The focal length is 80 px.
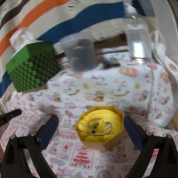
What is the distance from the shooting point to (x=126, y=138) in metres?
0.16

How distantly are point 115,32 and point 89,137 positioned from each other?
282mm

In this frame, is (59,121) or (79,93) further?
(59,121)

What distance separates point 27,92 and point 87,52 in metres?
0.27

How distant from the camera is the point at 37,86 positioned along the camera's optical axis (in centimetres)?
22.0

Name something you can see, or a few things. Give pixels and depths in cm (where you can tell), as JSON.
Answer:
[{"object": "translucent grey plastic container", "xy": [81, 55], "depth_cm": 19.6}, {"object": "clear spray bottle", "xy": [139, 40]}, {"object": "clear bangle", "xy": [99, 133]}, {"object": "striped fabric banner", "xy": [23, 24]}, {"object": "green cube-shaped tissue box", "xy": [33, 65], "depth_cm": 18.4}]

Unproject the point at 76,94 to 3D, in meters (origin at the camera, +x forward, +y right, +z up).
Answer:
(0.236, -0.037, -0.016)

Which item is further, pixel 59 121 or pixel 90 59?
pixel 59 121

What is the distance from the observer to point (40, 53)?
211 mm

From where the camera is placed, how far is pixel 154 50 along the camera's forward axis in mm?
162

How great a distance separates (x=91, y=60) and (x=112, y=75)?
7.0cm

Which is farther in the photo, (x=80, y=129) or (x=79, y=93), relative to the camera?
(x=79, y=93)

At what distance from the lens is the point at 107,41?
0.31 meters

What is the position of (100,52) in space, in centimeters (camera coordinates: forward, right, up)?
(26.8, 3.9, 12.5)

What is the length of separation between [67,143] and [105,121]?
0.12 metres

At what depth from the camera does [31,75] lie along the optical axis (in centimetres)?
20.0

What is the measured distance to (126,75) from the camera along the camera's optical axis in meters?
0.17

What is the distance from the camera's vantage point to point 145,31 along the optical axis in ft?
0.46
